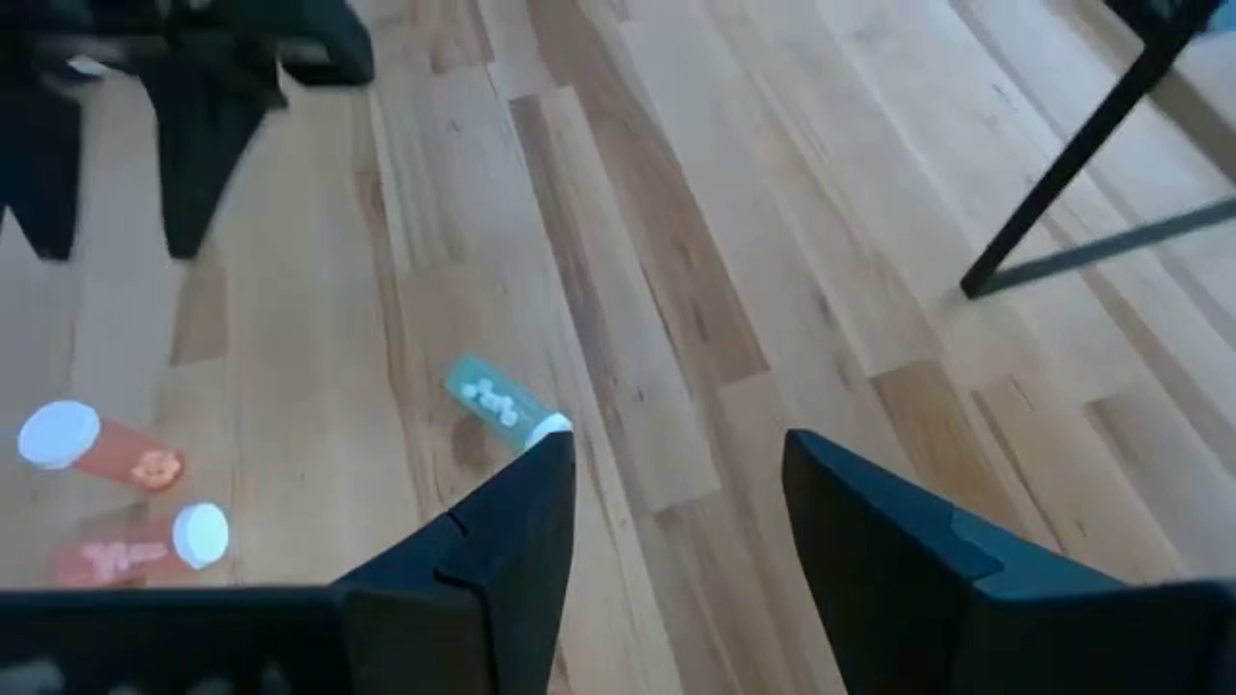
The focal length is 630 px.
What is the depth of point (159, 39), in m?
0.224
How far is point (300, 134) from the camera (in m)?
0.402
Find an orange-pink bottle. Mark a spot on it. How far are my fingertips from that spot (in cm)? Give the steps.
Where the fingertips would meet: pixel (691, 455), depth ≈ 10.9 cm
Orange-pink bottle: pixel (174, 547), depth ≈ 28.1 cm
Ahead = object depth - fingertip depth = 28.1 - 10.9 = 17.2 cm
Right of the fingertips ≈ -21.8 cm
Down from the fingertips ≈ 7.2 cm
Distance = √(ahead² + right² + down²) = √(17.2² + (-21.8)² + 7.2²) = 28.7 cm
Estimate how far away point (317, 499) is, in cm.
29.6
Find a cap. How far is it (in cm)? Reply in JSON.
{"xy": [58, 435], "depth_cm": 25.1}
